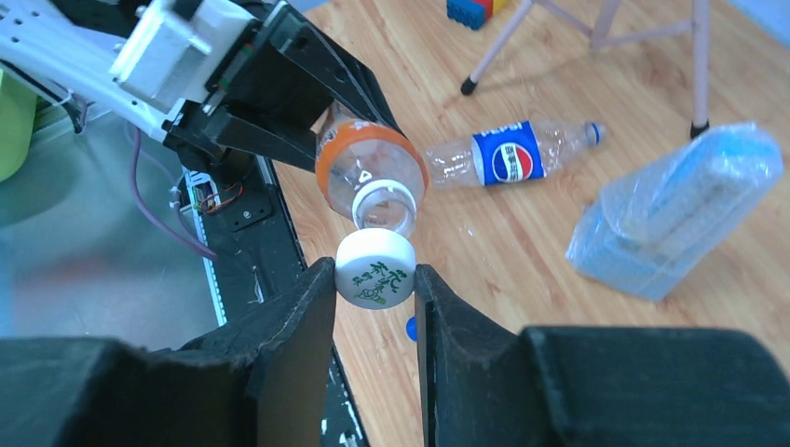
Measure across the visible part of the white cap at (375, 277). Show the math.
Actual size: about 3.0 cm
Edge pixels: (375, 228), (375, 309)
Apparent size = 309 - 228 = 81 px
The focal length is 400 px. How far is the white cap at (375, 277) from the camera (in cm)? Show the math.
Depth = focal length * actual size / apparent size = 400 * 3.0 / 81 = 14.8 cm
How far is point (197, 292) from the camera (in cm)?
54.7
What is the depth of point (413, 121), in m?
0.594
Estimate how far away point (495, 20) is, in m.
0.641
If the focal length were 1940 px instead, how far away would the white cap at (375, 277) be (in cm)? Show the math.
Depth = focal length * actual size / apparent size = 1940 * 3.0 / 81 = 71.9 cm
